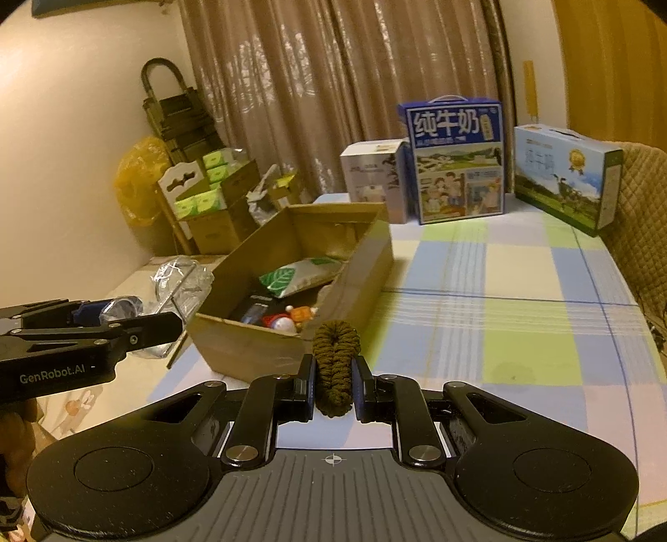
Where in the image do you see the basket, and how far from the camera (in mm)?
[179, 287], 204 mm

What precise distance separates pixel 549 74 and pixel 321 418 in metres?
1.065

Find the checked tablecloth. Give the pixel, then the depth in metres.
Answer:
(520,325), 0.411 metres

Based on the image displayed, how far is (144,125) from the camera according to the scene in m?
1.443

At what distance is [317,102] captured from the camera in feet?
5.109

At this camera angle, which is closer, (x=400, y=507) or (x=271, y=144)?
(x=400, y=507)

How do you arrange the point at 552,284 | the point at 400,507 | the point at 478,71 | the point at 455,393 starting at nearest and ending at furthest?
the point at 400,507, the point at 455,393, the point at 552,284, the point at 478,71

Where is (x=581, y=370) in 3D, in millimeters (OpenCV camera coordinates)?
(338, 112, 313)

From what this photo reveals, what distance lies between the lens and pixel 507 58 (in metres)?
1.014

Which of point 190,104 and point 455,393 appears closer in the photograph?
point 455,393

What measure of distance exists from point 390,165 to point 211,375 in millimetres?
557

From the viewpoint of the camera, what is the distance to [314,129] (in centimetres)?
167.1

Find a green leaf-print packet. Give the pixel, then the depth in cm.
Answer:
(288, 279), 52.9 cm

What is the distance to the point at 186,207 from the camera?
4.198 ft

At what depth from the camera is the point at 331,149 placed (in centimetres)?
174.9

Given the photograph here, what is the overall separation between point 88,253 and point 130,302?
1.591 meters

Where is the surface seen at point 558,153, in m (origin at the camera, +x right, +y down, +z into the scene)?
(0.517, -0.310, 0.527)

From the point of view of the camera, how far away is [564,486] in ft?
0.122

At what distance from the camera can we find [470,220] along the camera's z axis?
68.5 centimetres

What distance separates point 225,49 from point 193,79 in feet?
1.225
